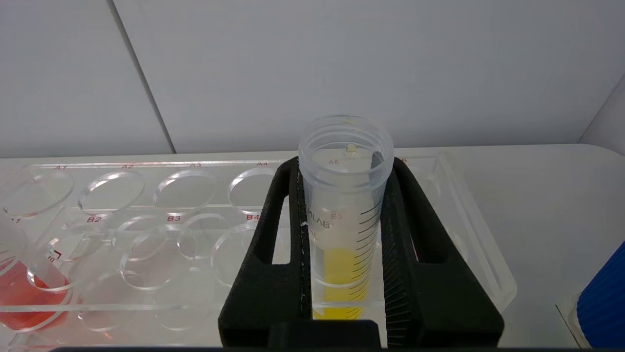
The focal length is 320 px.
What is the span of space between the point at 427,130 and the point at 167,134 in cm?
24.2

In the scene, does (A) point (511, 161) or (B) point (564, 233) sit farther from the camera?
(A) point (511, 161)

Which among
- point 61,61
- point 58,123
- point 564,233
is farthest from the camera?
point 58,123

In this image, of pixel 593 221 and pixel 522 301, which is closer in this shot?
pixel 522 301

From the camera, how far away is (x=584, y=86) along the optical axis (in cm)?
27.0

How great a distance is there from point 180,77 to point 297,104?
3.79 inches

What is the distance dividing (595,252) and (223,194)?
0.842 feet

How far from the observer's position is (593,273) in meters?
0.19

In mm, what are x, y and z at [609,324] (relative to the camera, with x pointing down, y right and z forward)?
(66, 134, 144)

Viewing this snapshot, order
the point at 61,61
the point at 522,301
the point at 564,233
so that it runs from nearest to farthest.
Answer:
the point at 522,301 → the point at 564,233 → the point at 61,61

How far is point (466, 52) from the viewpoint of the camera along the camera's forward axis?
0.811 ft

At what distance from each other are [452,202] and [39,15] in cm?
32.5

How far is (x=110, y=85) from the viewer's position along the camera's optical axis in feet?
0.85

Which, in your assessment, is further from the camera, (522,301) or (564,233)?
(564,233)

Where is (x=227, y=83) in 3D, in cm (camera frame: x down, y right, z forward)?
(-7.9, -7.2, 26.0)

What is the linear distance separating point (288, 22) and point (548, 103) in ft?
0.78

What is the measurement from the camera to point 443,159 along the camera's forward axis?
0.909ft

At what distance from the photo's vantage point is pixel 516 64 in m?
0.26

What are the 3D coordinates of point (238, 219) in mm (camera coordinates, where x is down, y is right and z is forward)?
(27, -53, 220)

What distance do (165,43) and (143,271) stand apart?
16.4 centimetres

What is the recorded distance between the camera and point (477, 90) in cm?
27.0

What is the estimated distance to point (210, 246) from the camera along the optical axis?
20.2cm

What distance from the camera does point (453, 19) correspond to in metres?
0.23
